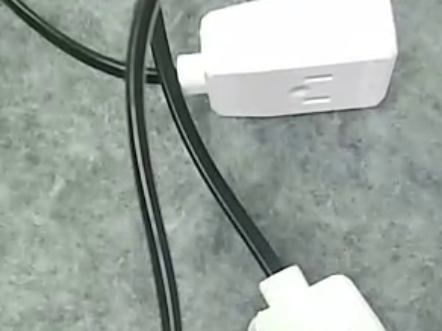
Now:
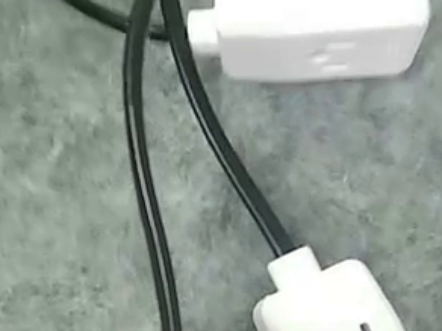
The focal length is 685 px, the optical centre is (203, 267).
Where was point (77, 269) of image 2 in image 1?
[80, 295]
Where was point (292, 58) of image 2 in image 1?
[274, 94]
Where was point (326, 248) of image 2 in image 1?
[313, 268]
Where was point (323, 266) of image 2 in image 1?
[311, 282]
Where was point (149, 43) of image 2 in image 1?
[145, 79]
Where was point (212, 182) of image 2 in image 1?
[205, 211]
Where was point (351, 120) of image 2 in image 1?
[332, 150]
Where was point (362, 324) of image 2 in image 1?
out of view
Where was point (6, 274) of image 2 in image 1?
[14, 302]
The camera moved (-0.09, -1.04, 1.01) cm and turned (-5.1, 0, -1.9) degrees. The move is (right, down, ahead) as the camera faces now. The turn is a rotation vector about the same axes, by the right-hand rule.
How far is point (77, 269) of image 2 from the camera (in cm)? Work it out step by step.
In image 1: (80, 295)
Lens distortion: small
Without the rotation = (80, 295) rotated by (5.1, 0, 1.9) degrees = (80, 230)
Parallax in y = 230 - 269 = -39 px
Pixels from centre = 230 - 267 = -37 px
Depth = (focal length * move down - pixels from centre * move ahead) / parallax = (685 * (-1.04) - (-37) * 1.01) / (-39) = (-712.4 - (-37.37)) / (-39) = -675.03 / (-39) = 17.3 cm
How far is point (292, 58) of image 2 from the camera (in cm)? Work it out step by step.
In image 1: (274, 94)
Lens distortion: small
Without the rotation = (274, 94) rotated by (5.1, 0, 1.9) degrees = (283, 30)
Parallax in y = 30 - 58 = -28 px
Pixels from centre = 30 - 267 = -237 px
Depth = (focal length * move down - pixels from centre * move ahead) / parallax = (685 * (-1.04) - (-237) * 1.01) / (-28) = (-712.4 - (-239.37)) / (-28) = -473.03 / (-28) = 16.9 cm
